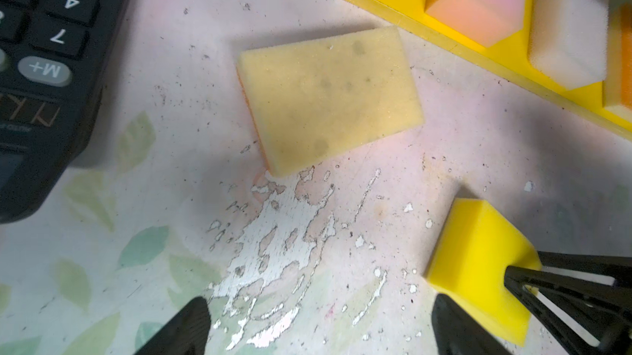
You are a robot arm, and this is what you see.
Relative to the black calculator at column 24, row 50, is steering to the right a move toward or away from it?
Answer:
away from
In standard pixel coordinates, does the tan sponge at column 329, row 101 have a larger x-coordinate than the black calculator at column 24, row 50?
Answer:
yes
